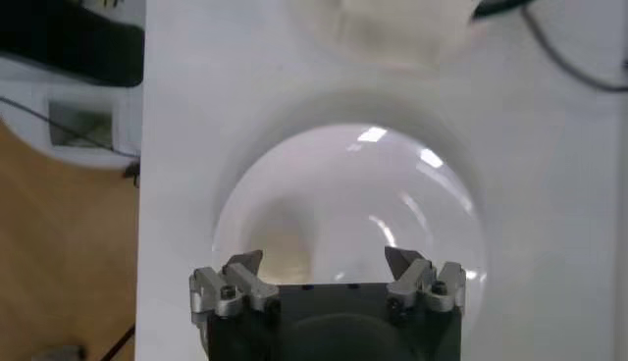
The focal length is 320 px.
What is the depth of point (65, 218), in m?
1.11
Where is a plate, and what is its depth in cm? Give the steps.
Pixel: (348, 196)
Endpoints: (233, 192), (479, 225)
Apparent span = sqrt((479 - 233)^2 + (225 - 192)^2) = 248 px
Physical span ≈ 29.0 cm
Distance = focal length * physical span / apparent span = 320 * 29.0 / 248 = 37.4 cm
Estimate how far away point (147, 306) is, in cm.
37.9
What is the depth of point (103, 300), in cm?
112.2
